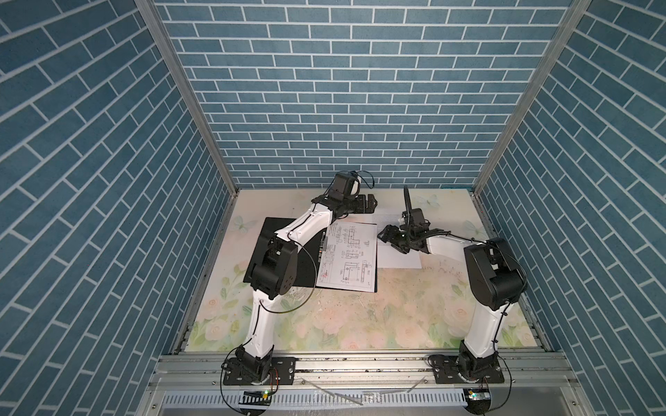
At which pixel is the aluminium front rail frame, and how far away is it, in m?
(544, 386), 0.767 m
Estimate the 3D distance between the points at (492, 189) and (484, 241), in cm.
70.9
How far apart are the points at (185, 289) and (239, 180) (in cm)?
55.3
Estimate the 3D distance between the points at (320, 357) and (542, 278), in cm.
78.0
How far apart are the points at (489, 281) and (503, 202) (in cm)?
70.0
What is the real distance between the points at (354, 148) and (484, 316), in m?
0.791
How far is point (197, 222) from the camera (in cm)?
97.8
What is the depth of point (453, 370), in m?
0.748
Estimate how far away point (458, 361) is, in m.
0.696
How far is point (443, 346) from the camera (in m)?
0.804
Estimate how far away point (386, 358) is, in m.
0.785
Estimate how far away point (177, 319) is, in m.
0.854
